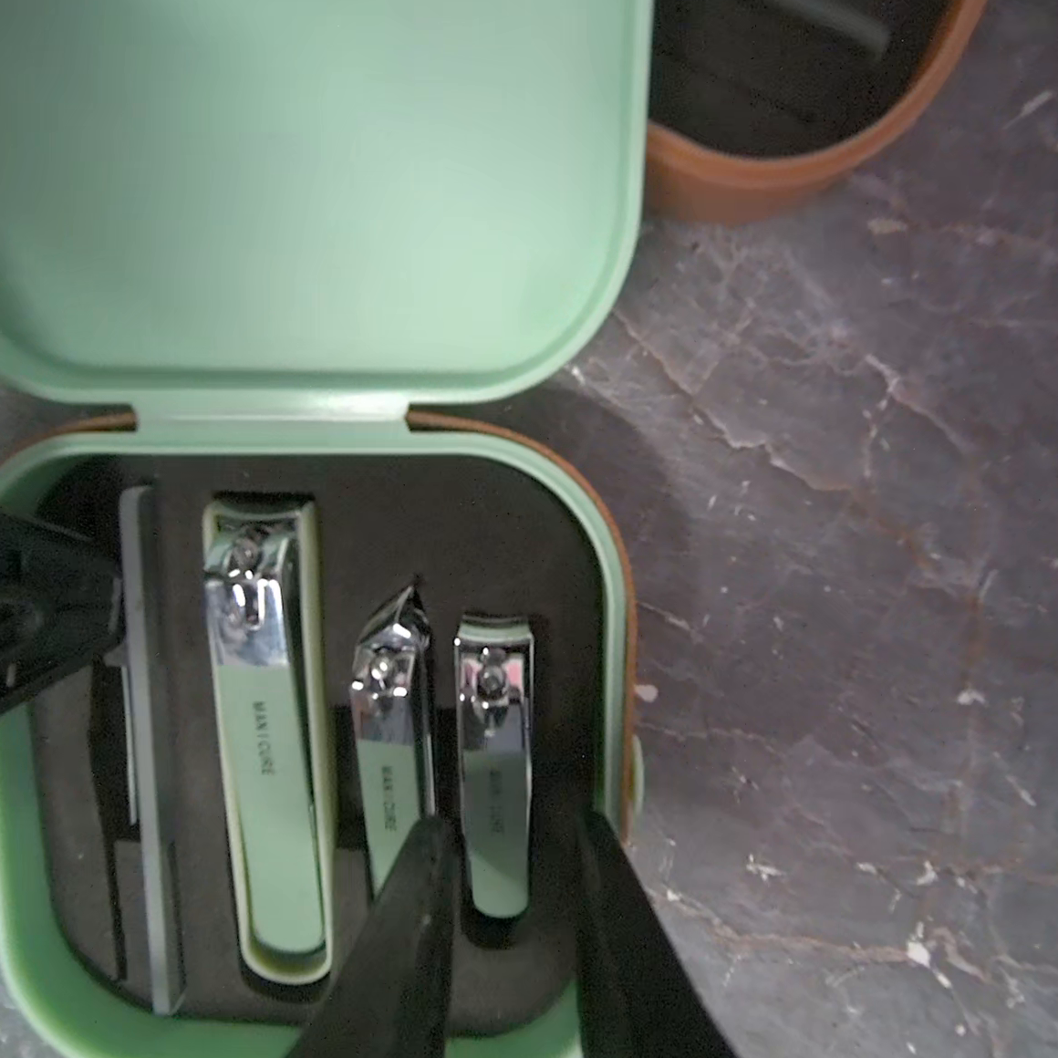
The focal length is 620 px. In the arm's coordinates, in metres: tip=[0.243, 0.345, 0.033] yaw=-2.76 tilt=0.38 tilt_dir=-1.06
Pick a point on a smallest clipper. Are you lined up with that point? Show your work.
Smallest clipper: pixel (490, 708)
Spot straight below the gripper: (524, 827)
Gap right in the picture ≈ -0.006 m
Gap up in the picture ≈ 0.021 m
Picture right, in the arm's axes = (cos(yaw), sin(yaw)) = (cos(-2.76), sin(-2.76)) = (-0.928, -0.372)
Picture up, in the arm's axes = (-sin(yaw), cos(yaw)) = (0.372, -0.928)
Move = gap right · picture right + gap up · picture up = -0.006 · (-0.928, -0.372) + 0.021 · (0.372, -0.928) = (0.013, -0.017) m
Goal = tip + move = (0.243, 0.345) + (0.013, -0.017) = (0.256, 0.328) m
Length of the move = √(0.013² + (-0.017)²) = 0.021 m
Lined up (within 0.02 m)? 0.021 ≥ 0.02, so no
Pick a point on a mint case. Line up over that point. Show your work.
Mint case: pixel (2, 839)
Spot straight below the gripper: (524, 827)
Gap right in the picture ≈ -0.093 m
Gap up in the picture ≈ -0.006 m
Picture right, in the arm's axes = (cos(yaw), sin(yaw)) = (cos(-2.76), sin(-2.76)) = (-0.928, -0.372)
Picture up, in the arm's axes = (-sin(yaw), cos(yaw)) = (0.372, -0.928)
Move = gap right · picture right + gap up · picture up = -0.093 · (-0.928, -0.372) + (-0.006) · (0.372, -0.928) = (0.084, 0.040) m
Goal = tip + move = (0.243, 0.345) + (0.084, 0.040) = (0.327, 0.385) m
Length of the move = √(0.084² + 0.040²) = 0.093 m
Lined up already (within 0.02 m)? 0.093 ≥ 0.02, so no
